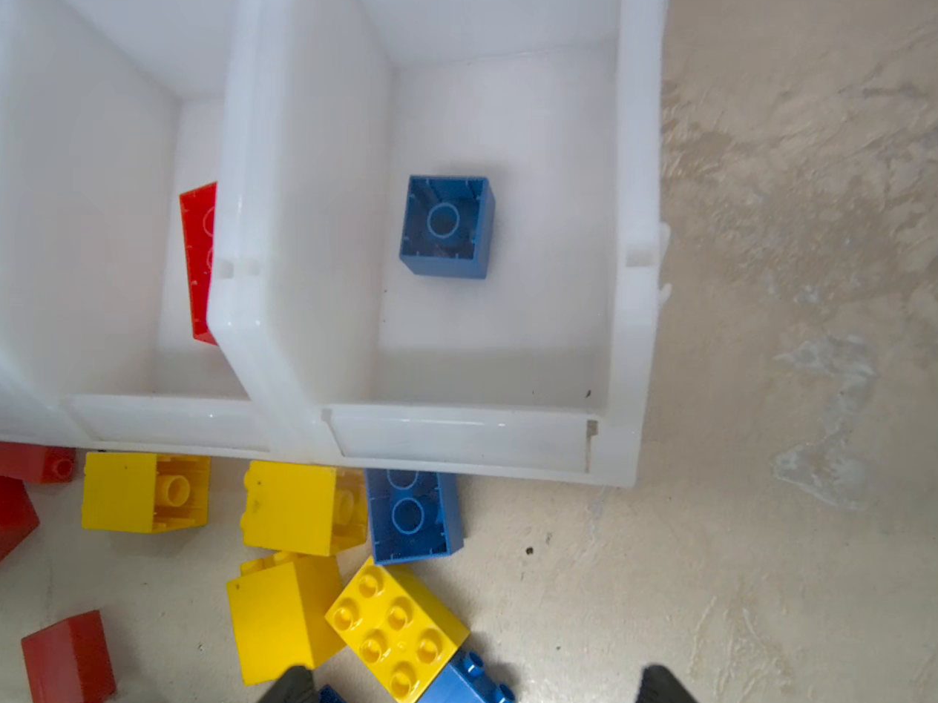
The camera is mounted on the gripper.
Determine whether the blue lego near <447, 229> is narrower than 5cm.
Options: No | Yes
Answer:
Yes
